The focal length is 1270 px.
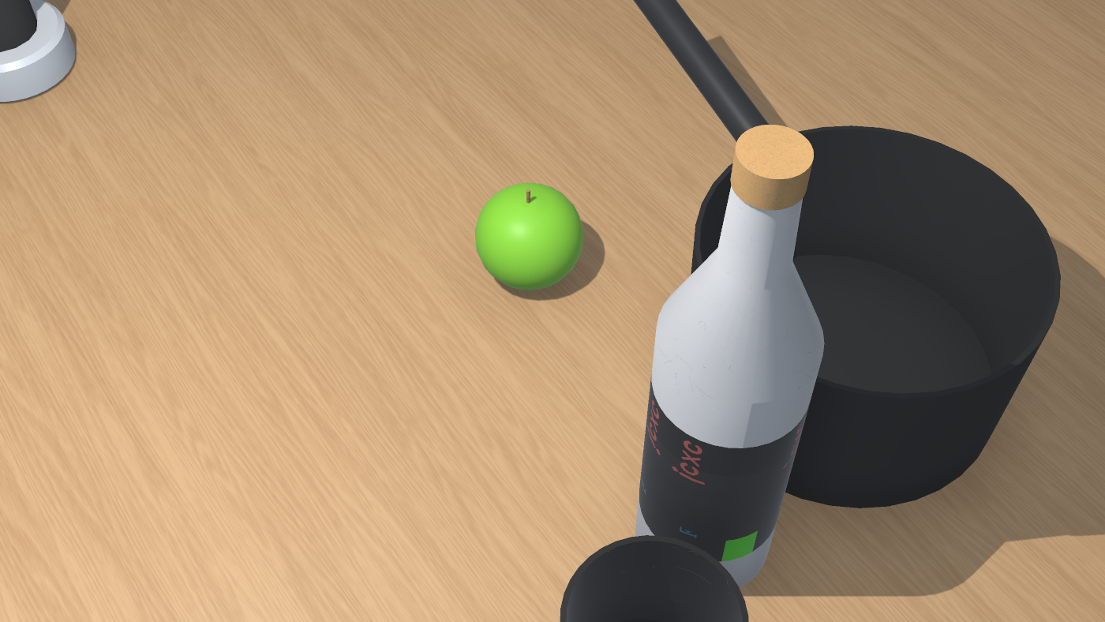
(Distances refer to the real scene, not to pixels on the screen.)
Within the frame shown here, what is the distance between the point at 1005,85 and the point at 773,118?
0.183m

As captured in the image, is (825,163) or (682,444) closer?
(682,444)

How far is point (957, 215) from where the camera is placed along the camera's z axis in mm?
780

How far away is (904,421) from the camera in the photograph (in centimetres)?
66.1

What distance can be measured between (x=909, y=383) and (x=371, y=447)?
33.1cm

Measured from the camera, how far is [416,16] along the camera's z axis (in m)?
1.013

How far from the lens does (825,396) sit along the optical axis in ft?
2.150

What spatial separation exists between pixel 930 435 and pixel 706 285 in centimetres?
20.5

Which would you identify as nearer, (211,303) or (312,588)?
(312,588)

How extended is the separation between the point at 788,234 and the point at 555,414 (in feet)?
0.977

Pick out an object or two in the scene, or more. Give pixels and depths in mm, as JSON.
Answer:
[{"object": "bottle", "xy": [735, 369], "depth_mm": 547}]

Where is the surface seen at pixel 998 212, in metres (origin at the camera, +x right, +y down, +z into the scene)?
(0.263, -0.058, 0.750)

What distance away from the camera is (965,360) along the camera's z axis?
796 millimetres

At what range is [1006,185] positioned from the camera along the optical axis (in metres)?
0.736

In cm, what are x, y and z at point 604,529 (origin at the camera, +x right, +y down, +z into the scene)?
(2.9, 12.4, 72.6)

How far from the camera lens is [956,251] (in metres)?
0.797

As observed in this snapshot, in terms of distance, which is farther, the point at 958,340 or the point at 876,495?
the point at 958,340

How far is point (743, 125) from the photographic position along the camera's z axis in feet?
2.517
